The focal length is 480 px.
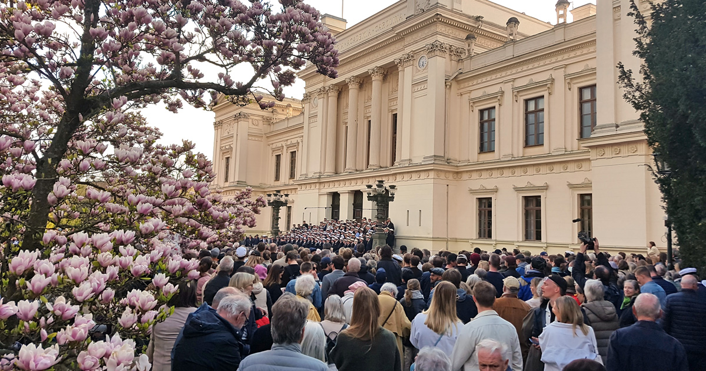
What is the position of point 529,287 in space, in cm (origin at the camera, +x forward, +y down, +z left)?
(673, 142, -248)

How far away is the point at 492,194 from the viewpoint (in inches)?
925

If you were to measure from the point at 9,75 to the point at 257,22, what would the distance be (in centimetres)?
217

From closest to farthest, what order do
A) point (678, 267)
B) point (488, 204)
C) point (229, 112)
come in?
point (678, 267)
point (488, 204)
point (229, 112)

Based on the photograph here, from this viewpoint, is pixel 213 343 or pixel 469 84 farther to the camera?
pixel 469 84

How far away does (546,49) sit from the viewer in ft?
71.2

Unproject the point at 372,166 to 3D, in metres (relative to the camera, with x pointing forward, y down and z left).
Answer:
(28.80, -1.11, -1.18)

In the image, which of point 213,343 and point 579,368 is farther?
point 213,343

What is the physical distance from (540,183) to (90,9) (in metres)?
20.6

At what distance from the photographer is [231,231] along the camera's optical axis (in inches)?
213

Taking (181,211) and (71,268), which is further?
(181,211)

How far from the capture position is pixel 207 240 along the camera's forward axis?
3.99 m

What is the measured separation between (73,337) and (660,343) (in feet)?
14.1

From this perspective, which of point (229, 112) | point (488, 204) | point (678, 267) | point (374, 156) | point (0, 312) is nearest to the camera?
point (0, 312)

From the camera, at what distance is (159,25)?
3.79 metres

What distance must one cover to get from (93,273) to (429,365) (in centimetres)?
195

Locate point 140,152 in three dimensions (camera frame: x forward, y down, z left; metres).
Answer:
(3.52, -0.24, 1.55)

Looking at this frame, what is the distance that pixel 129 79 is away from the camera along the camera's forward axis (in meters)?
4.44

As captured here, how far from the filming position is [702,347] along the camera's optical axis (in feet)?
17.0

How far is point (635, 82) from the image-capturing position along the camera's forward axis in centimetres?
1605

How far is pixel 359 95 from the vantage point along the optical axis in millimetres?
31156

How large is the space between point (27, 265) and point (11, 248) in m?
1.03

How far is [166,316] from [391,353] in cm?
191
